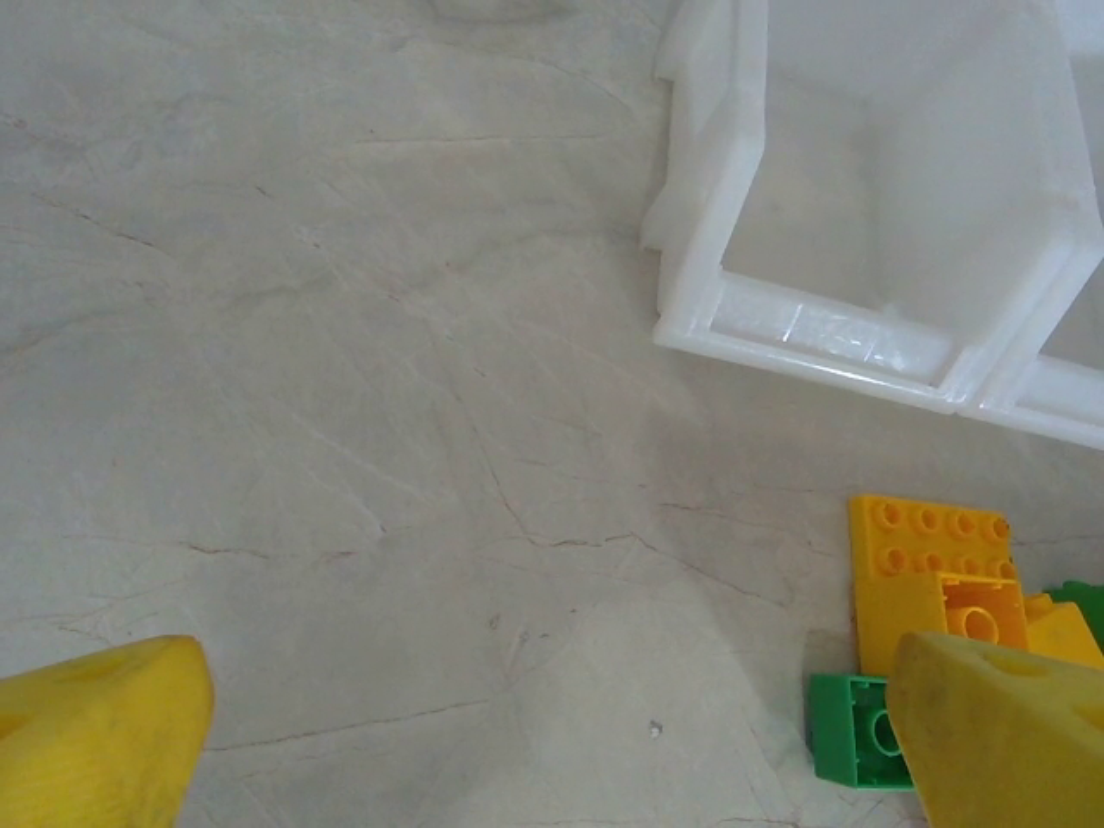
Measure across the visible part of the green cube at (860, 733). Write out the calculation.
True size ≈ 3.1 cm
Opposite edges: (860, 677), (860, 787)
Size in pixels = 787 - 677 = 110 px
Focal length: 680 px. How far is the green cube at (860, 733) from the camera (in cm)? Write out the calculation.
Distance from the camera = focal length · true size / size in pixels = 680 · 3.1 / 110 = 19.2 cm
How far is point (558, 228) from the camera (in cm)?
26.1
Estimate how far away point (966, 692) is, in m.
0.077
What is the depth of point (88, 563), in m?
0.186
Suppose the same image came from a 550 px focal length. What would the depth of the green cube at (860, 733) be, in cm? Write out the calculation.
Distance from the camera = focal length · true size / size in pixels = 550 · 3.1 / 110 = 15.5 cm
